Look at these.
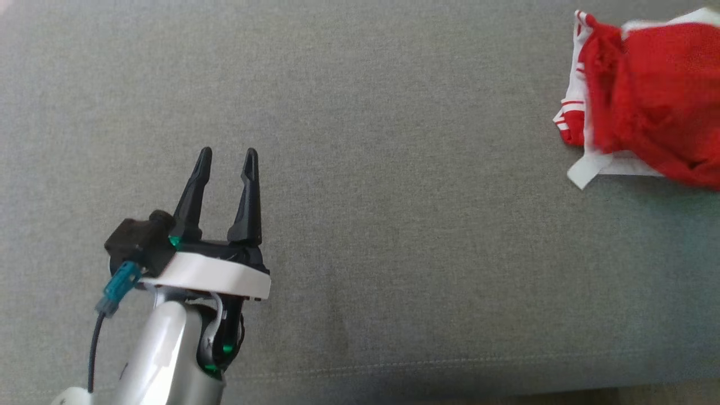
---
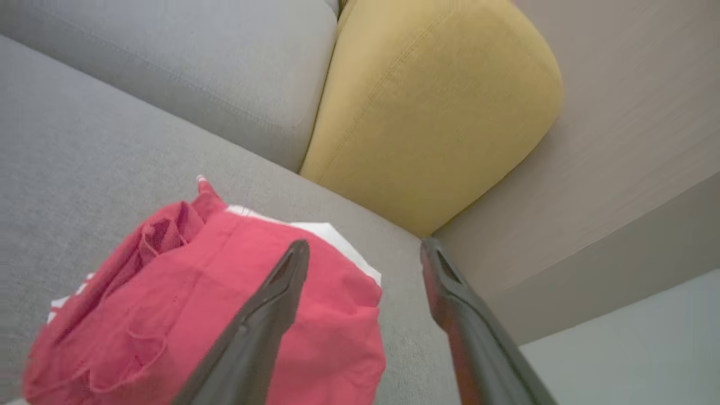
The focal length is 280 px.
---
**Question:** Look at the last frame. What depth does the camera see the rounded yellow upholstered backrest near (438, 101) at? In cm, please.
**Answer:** It's about 38.9 cm away.

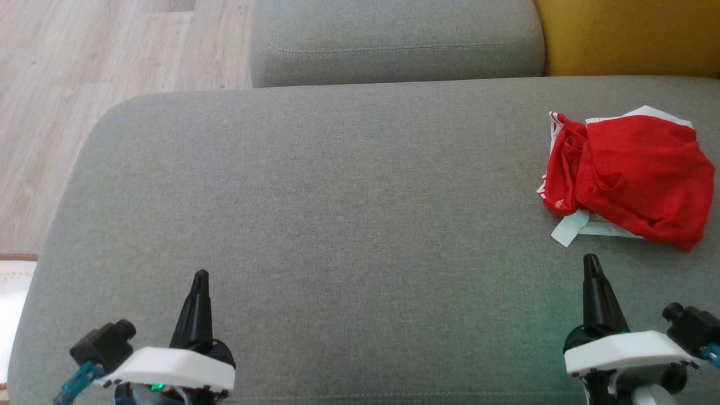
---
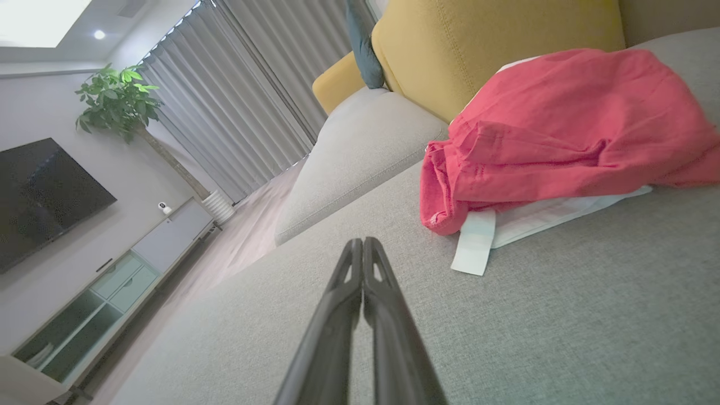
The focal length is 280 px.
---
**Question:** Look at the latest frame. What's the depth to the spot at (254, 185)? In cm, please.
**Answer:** I'd say 413.7 cm.

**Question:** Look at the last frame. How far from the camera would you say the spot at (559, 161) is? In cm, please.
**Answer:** That's 17.9 cm.

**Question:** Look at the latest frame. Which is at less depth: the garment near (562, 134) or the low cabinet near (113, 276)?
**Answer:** The garment is closer to the camera.

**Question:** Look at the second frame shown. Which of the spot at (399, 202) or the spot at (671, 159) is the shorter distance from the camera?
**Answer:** The spot at (671, 159), it seems.

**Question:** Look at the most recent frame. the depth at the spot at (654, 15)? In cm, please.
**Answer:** Somewhere near 41.2 cm.

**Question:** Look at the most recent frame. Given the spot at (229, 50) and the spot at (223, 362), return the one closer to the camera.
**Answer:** Should be the spot at (223, 362).

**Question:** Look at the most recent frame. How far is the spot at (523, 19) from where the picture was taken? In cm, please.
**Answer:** 45.3 cm.

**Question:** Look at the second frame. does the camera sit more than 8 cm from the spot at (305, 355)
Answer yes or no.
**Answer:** Yes

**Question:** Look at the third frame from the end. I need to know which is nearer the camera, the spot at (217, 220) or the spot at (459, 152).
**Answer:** Pretty sure it's the spot at (217, 220).

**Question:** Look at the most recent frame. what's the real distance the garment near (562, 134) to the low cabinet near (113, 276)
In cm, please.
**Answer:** Somewhere around 270.5 cm.

